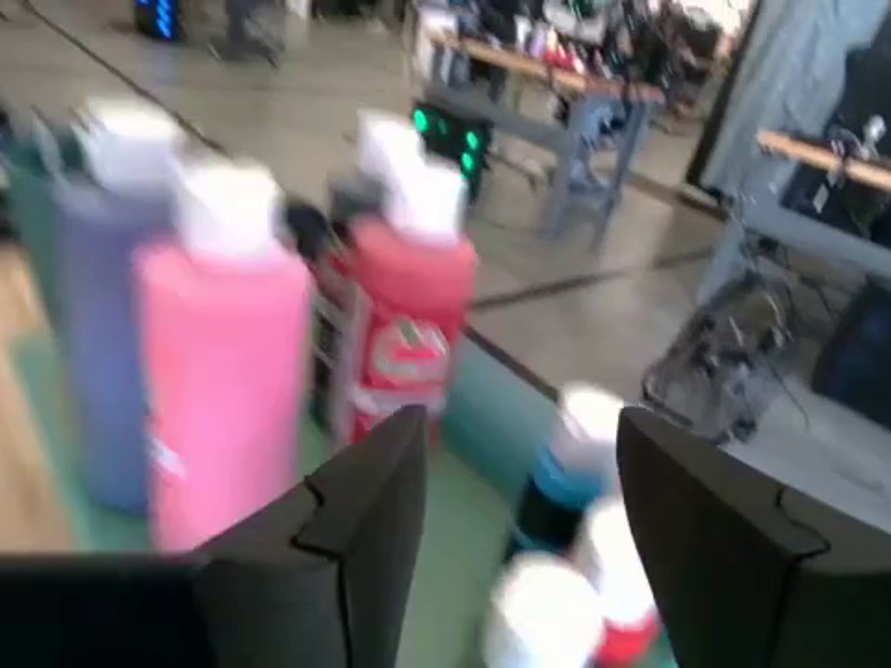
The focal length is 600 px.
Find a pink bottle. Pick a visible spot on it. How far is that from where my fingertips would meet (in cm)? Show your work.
Where the fingertips would meet: pixel (531, 432), depth: about 10.9 cm
Pink bottle: pixel (221, 279), depth: about 17.1 cm
Forward = object depth - fingertip depth = 17.1 - 10.9 = 6.2 cm
Right of the fingertips: about -8.2 cm
Down from the fingertips: about -3.3 cm
Total distance = sqrt(forward^2 + right^2 + down^2) = sqrt(6.2^2 + (-8.2)^2 + (-3.3)^2) = 10.8 cm
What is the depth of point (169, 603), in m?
0.034
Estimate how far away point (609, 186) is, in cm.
362.3
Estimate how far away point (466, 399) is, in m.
0.320
